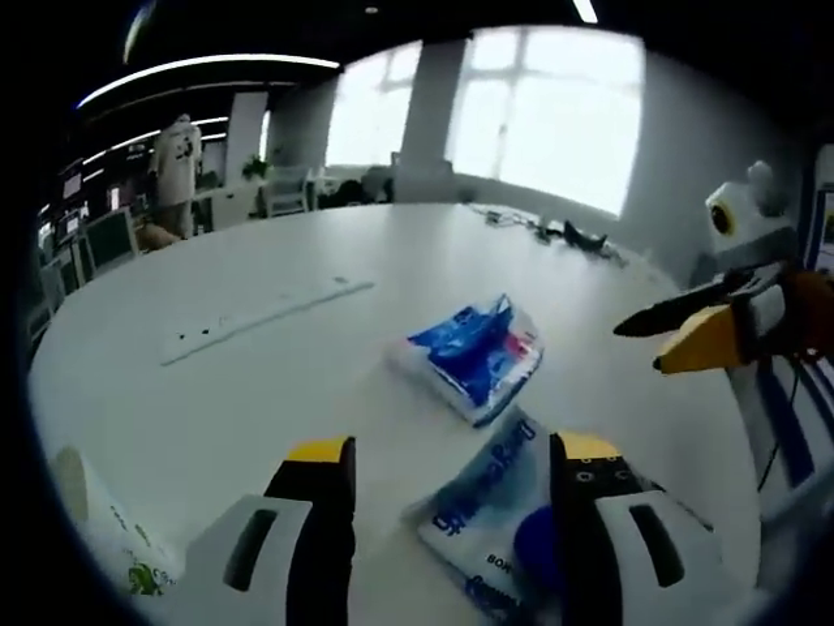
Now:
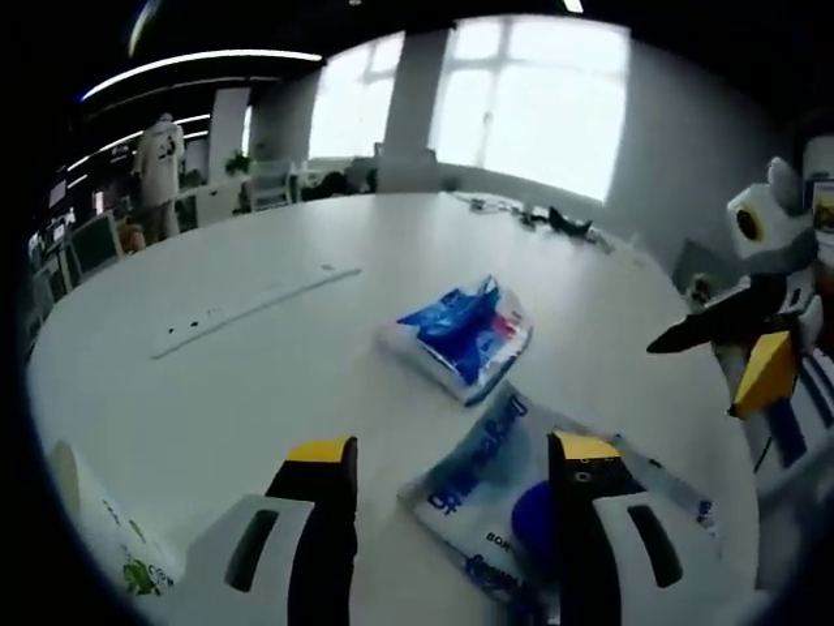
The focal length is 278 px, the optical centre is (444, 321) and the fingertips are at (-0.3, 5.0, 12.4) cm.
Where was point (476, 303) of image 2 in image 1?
[489, 322]
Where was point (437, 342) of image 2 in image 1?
[447, 363]
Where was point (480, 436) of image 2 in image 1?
[486, 460]
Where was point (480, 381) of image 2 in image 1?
[489, 402]
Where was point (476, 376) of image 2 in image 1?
[485, 397]
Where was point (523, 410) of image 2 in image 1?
[531, 433]
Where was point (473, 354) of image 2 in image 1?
[484, 374]
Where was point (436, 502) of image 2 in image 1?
[440, 523]
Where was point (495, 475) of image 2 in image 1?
[500, 499]
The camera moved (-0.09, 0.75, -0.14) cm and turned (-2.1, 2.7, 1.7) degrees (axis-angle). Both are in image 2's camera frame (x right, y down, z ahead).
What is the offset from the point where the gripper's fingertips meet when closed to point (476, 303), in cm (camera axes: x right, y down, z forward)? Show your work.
Same point in image 1: (489, 322)
Lens distortion: small
Without the rotation = (489, 322) rotated by (2.1, -2.7, -1.7) degrees = (476, 311)
Disparity in y = 311 - 303 = 8 px, too small to triangulate
Depth ≈ 25.7 cm
Right of the camera = (x - centre x) * depth / focal length = (476 - 444) * 25.7 / 278 = 3.0 cm
Down from the camera = (y - centre y) * depth / focal length = (303 - 321) * 25.7 / 278 = -1.7 cm
From the fingertips = (right, down, depth) - fingertips = (3.0, -1.7, 25.7) - (-0.3, 5.0, 12.4) = (3.3, -6.7, 13.3) cm
Between the fingers? no
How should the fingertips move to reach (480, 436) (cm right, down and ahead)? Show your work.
Same point in image 1: (486, 460)
Lens distortion: too large to triangulate
Depth ≈ 14.5 cm
Right of the camera ≈ 2.0 cm
Down from the camera ≈ 6.4 cm
From the fingertips = (right, down, depth) - fingertips = (2.0, 6.4, 14.5) - (-0.3, 5.0, 12.4) = (2.3, 1.4, 2.1) cm
Between the fingers? no
